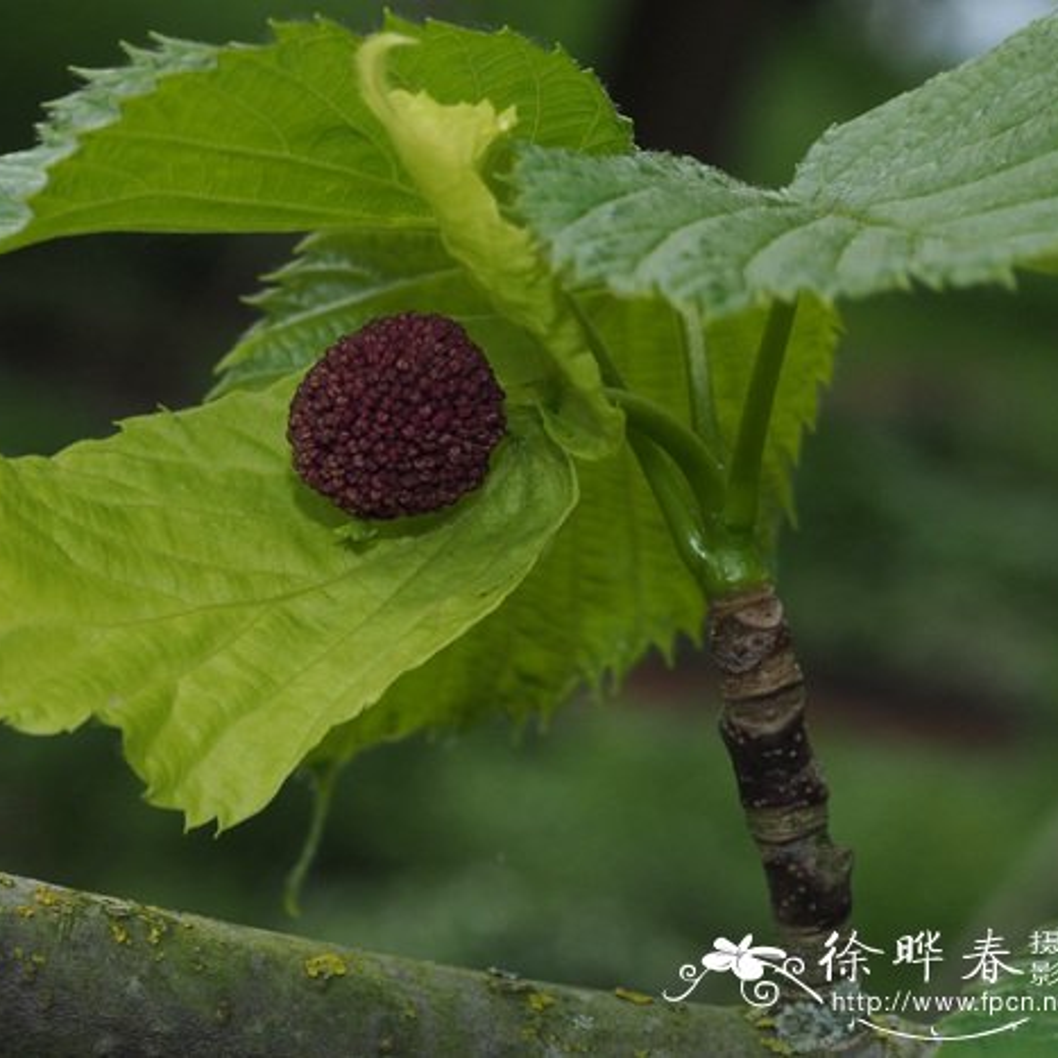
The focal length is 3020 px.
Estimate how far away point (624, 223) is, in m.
0.250
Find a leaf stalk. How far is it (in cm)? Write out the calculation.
Pixel: (757, 422)
Endpoints: (732, 533), (782, 302)
Apparent size = √((782 − 732)² + (533 − 302)²) = 236 px
True size ≈ 2.2 cm
Distance = focal length × true size / apparent size = 3020 × 2.2 / 236 = 28.2 cm
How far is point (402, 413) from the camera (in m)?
0.275
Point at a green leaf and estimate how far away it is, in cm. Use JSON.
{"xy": [134, 157], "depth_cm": 26.4}
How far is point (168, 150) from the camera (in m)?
0.266
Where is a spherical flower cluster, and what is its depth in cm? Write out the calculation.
Pixel: (397, 417)
Endpoints: (300, 476), (488, 363)
Apparent size = √((488 − 300)² + (476 − 363)²) = 219 px
True size ≈ 2.0 cm
Distance = focal length × true size / apparent size = 3020 × 2.0 / 219 = 27.6 cm
